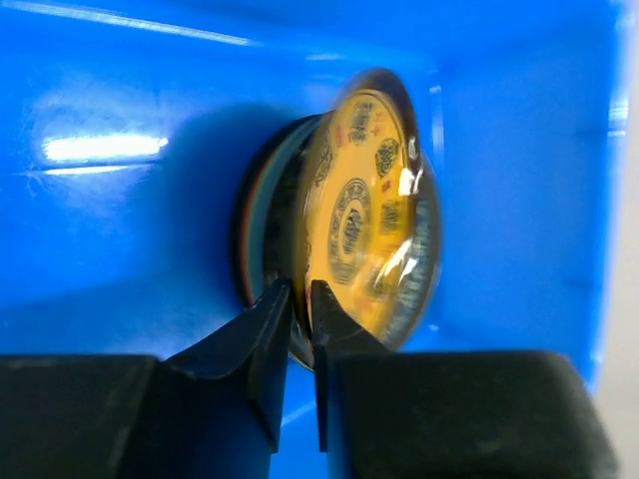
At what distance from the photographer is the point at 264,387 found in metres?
0.082

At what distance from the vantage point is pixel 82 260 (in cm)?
17.0

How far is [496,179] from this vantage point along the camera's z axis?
309 mm

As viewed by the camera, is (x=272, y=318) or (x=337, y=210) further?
(x=337, y=210)

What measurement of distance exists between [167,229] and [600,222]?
0.936 feet

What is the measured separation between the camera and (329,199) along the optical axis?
193mm

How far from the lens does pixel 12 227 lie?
0.153 meters

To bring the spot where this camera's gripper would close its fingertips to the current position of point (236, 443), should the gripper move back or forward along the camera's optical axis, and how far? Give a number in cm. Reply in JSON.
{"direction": "back", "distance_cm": 8.6}

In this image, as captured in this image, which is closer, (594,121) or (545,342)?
(594,121)

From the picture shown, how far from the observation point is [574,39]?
0.254 m

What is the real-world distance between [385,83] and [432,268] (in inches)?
4.89

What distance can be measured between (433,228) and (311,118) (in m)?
0.113

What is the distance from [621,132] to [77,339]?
343 millimetres

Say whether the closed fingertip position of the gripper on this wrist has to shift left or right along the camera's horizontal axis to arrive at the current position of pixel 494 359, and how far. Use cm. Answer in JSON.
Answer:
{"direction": "right", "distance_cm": 2.1}

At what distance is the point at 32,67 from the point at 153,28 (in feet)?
0.175

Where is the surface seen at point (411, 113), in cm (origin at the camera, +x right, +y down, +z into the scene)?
(5.2, -7.6, 22.5)

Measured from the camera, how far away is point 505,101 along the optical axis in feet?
0.955

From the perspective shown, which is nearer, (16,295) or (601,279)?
(16,295)

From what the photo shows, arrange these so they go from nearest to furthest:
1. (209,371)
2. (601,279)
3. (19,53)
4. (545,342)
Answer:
(209,371), (19,53), (601,279), (545,342)

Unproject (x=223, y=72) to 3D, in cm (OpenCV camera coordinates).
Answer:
(-5.1, -9.0, 20.2)

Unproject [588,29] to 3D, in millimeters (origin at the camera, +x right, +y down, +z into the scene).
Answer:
(171, -138, 248)

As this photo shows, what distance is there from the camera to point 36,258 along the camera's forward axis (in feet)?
0.523

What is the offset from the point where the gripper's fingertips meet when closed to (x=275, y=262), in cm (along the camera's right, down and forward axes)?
(-1.4, -0.9, 1.9)

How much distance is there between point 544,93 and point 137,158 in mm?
270

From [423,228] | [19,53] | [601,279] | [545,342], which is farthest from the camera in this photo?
[545,342]

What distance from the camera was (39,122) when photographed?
0.155 meters

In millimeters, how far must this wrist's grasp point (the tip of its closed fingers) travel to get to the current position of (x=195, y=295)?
85
